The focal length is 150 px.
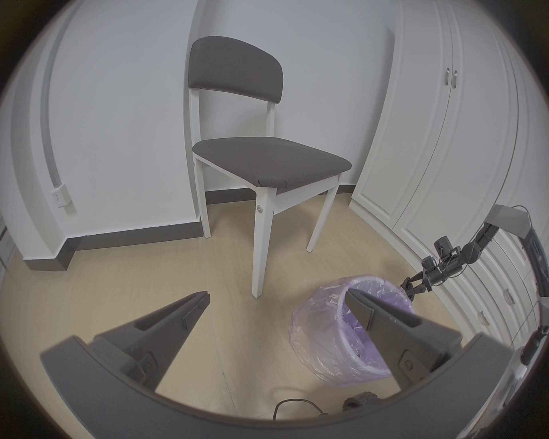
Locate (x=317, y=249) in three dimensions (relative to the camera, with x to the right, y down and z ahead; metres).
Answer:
(0.212, 0.144, 0.711)

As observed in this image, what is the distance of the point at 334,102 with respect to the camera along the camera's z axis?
0.755 metres

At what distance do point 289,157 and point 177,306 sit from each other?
12.99 inches

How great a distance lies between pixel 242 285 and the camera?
0.512m

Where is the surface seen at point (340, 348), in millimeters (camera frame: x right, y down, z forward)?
(117, 228, 198)

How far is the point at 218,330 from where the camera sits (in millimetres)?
372

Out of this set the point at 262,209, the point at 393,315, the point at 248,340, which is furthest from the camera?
the point at 248,340

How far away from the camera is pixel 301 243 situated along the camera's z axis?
729 millimetres

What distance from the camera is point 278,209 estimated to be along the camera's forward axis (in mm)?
288

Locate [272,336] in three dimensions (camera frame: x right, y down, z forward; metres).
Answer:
(-0.007, 0.358, 0.383)

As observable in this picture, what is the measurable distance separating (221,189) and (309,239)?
58.4 centimetres

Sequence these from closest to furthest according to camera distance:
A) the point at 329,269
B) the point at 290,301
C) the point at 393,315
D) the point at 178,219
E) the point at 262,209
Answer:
1. the point at 393,315
2. the point at 262,209
3. the point at 290,301
4. the point at 178,219
5. the point at 329,269

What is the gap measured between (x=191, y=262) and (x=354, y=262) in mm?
745

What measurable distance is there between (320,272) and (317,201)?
644 mm

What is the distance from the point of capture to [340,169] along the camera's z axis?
0.365 metres

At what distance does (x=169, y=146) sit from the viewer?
402 mm

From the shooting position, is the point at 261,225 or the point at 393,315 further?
the point at 261,225

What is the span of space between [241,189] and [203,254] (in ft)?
1.566

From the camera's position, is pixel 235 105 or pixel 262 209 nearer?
pixel 262 209

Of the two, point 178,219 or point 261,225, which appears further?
point 178,219

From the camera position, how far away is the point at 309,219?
2.956 feet

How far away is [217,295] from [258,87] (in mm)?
761

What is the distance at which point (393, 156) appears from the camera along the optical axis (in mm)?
696
